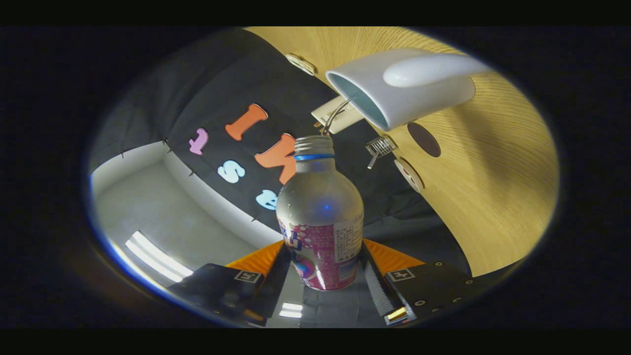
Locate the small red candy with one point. no small red candy visible
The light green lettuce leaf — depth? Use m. not found
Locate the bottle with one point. (x=320, y=216)
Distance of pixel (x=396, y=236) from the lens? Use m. 1.158
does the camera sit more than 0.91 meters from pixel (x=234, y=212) yes
